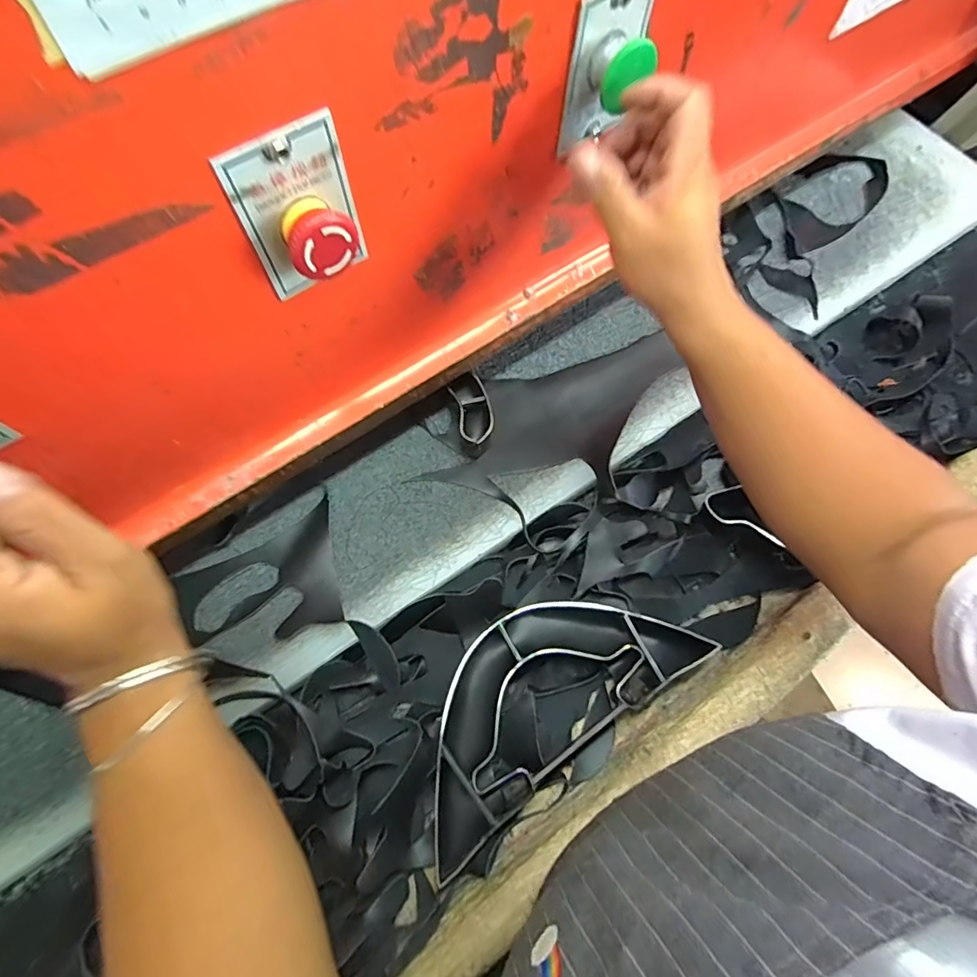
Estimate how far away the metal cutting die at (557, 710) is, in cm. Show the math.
Opposite edges: (438, 883), (714, 641)
Actual span ≈ 29.3 cm
Span in the image = √((714 − 438)² + (883 − 641)²) = 367 px
Focal length ≈ 530 px
Distance from the camera = focal length × actual span / span in the image = 530 × 29.3 / 367 = 42.3 cm
